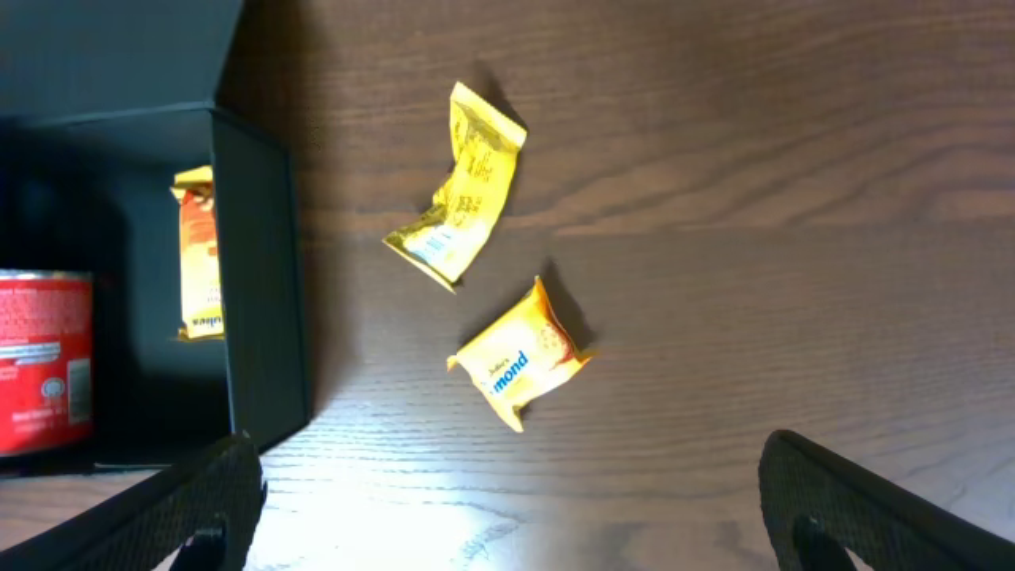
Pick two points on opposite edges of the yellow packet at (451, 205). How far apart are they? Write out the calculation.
Real size: about 10.5 cm
Opposite edges: (422, 269), (496, 110)
Size in the image = sqrt((496 - 422)^2 + (269 - 110)^2) = 175 px
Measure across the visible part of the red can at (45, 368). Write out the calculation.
Real size: about 10.0 cm
Opposite edges: (45, 273), (45, 449)
Size in the image = 449 - 273 = 176 px
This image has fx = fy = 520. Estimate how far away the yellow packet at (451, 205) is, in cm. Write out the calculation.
Depth = focal length * real size / size in the image = 520 * 10.5 / 175 = 31.2 cm
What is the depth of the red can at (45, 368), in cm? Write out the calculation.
Depth = focal length * real size / size in the image = 520 * 10.0 / 176 = 29.5 cm
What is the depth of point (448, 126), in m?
0.326
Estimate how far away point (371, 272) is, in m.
0.330
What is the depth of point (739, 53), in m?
0.316
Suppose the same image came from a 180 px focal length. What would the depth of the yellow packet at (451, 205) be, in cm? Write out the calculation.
Depth = focal length * real size / size in the image = 180 * 10.5 / 175 = 10.8 cm
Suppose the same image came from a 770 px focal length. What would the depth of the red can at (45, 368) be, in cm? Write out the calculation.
Depth = focal length * real size / size in the image = 770 * 10.0 / 176 = 43.8 cm
